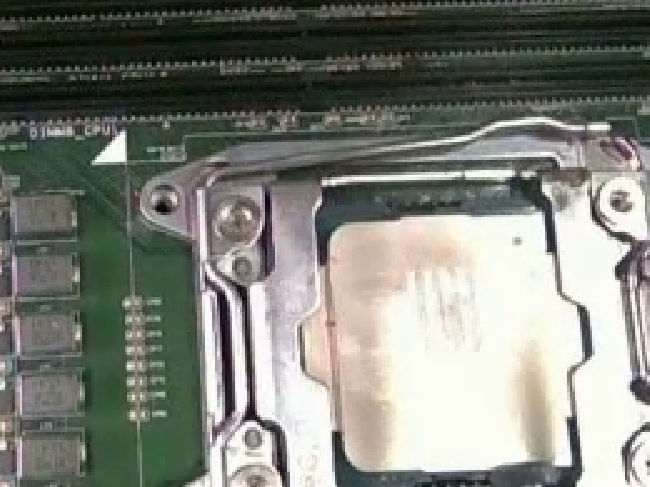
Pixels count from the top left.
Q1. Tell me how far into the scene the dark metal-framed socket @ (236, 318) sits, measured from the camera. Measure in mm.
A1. Close to 174 millimetres.

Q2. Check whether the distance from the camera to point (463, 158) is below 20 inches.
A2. Yes

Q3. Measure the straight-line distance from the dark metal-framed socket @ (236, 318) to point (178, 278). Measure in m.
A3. roughly 0.013 metres

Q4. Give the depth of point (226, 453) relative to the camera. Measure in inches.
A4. Depth: 6.7 inches.

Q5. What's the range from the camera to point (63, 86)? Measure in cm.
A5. Maybe 17.7 centimetres.

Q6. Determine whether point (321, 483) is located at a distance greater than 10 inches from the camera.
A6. No

